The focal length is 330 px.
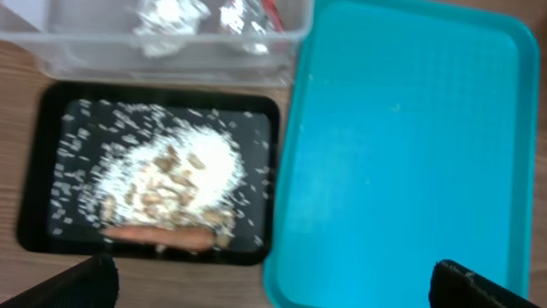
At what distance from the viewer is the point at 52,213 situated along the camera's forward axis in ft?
1.23

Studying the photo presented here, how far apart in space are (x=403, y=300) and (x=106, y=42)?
1.395 ft

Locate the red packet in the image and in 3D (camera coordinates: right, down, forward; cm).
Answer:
(268, 2), at (-0.5, -18.6, 40.4)

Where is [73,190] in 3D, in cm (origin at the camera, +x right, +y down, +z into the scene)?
(-23.3, 4.3, 38.2)

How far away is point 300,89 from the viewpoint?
409mm

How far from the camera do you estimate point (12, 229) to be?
14.75 inches

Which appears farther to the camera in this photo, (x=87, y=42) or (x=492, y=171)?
(x=492, y=171)

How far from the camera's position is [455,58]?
431mm

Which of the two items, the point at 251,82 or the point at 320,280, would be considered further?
the point at 251,82

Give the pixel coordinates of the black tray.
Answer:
(37, 193)

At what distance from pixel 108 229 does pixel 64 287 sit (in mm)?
330

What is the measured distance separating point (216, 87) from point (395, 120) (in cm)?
22.8

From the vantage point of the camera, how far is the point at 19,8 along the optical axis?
0.35 metres

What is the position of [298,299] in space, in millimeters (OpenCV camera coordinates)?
(29, 166, 373)

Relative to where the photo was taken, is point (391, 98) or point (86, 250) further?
point (391, 98)

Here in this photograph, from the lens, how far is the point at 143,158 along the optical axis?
15.33 inches

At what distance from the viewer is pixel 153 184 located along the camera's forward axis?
1.231 feet

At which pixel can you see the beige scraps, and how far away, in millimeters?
[178, 171], 385 millimeters

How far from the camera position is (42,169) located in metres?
0.37

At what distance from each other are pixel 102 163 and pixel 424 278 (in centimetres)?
40.3
